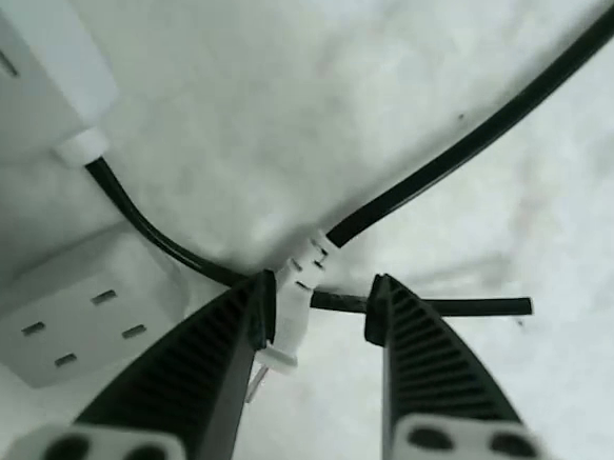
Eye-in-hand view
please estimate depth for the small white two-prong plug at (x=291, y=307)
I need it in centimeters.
13.2 cm
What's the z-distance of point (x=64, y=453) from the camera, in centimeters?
7.0 cm
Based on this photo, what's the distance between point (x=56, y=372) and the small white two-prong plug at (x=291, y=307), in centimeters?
6.5 cm
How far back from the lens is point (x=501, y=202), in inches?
4.8 in
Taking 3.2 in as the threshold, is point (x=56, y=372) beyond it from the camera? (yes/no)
yes
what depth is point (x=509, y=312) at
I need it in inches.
5.3 in
